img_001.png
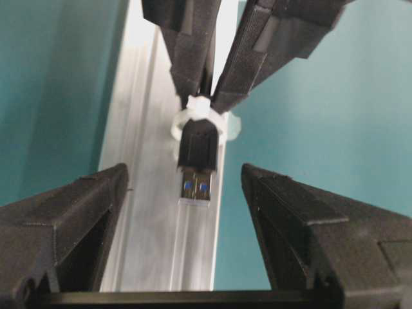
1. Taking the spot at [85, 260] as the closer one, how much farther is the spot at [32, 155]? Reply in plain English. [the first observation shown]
From the camera, the spot at [32, 155] is more distant than the spot at [85, 260] by 9.3 centimeters.
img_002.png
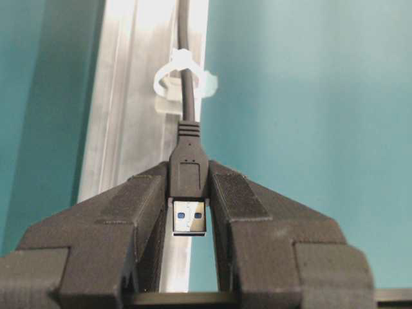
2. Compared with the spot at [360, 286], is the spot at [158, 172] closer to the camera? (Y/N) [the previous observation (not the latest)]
N
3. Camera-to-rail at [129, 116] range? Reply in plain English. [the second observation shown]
The range from the camera to the rail at [129, 116] is 22.8 centimeters.
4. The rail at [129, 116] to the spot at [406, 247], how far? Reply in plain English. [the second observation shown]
Taking depth into account, the rail at [129, 116] and the spot at [406, 247] are 18.1 centimeters apart.
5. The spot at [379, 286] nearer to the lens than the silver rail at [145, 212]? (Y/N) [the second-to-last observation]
Y
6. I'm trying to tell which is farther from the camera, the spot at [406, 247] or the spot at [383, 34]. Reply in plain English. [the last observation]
Ranking the spot at [406, 247] and the spot at [383, 34] by depth, the farther comes out as the spot at [383, 34].
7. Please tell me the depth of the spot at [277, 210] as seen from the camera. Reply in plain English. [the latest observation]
From where the picture was taken, the spot at [277, 210] is about 9.3 centimeters away.
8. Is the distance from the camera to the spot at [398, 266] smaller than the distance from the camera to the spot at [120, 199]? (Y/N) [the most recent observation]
N
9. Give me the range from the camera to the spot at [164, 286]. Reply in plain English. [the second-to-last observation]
Looking through the camera, the spot at [164, 286] is about 18.7 centimeters away.
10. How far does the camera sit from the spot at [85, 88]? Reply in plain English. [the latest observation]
Looking through the camera, the spot at [85, 88] is about 25.0 centimeters away.
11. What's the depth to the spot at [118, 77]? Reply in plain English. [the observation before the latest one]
From where the picture was taken, the spot at [118, 77] is about 21.5 centimeters away.
